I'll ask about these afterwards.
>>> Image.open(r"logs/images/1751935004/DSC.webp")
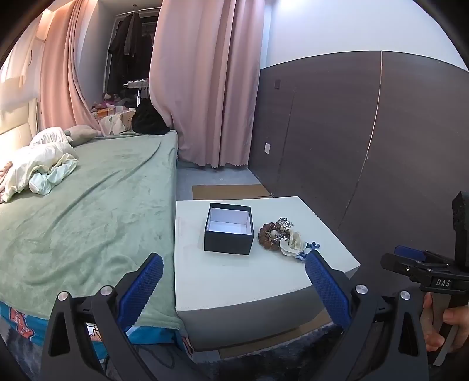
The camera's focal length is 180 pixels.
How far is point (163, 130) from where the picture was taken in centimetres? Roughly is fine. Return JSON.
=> {"answer_cm": 146}
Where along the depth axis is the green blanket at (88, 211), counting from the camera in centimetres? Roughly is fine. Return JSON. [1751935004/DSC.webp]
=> {"answer_cm": 44}
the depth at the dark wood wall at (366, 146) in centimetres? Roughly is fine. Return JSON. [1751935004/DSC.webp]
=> {"answer_cm": 64}
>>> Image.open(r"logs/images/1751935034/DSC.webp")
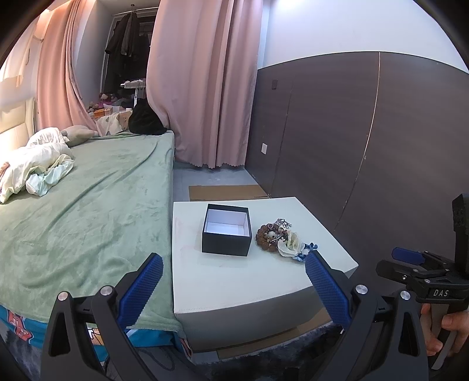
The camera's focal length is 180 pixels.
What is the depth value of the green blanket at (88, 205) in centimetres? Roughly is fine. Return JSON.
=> {"answer_cm": 46}
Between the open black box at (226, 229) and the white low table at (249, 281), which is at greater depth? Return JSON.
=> {"answer": "open black box"}
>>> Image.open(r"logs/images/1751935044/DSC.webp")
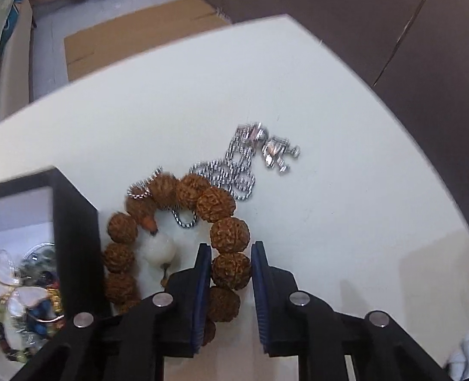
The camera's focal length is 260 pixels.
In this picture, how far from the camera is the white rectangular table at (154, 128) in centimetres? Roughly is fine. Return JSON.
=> {"answer_cm": 18}
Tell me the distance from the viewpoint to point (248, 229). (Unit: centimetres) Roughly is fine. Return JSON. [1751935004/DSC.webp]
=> {"answer_cm": 41}
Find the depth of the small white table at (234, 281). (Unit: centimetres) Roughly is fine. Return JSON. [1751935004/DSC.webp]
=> {"answer_cm": 33}
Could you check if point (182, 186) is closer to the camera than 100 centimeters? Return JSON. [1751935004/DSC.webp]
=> {"answer": false}
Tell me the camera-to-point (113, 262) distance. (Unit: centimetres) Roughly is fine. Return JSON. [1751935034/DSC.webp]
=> {"answer_cm": 31}
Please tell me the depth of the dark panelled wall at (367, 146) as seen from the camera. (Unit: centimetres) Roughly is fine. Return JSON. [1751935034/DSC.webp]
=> {"answer_cm": 63}
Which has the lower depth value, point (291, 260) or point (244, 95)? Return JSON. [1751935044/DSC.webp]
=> {"answer": "point (291, 260)"}
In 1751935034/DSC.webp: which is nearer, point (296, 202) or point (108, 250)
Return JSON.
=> {"answer": "point (108, 250)"}
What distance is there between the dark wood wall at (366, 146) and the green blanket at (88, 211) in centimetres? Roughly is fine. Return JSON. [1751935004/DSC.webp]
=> {"answer_cm": 114}
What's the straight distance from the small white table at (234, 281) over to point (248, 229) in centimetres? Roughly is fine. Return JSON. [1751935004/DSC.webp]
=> {"answer_cm": 12}
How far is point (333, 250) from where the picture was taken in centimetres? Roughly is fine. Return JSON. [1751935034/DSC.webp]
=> {"answer_cm": 43}
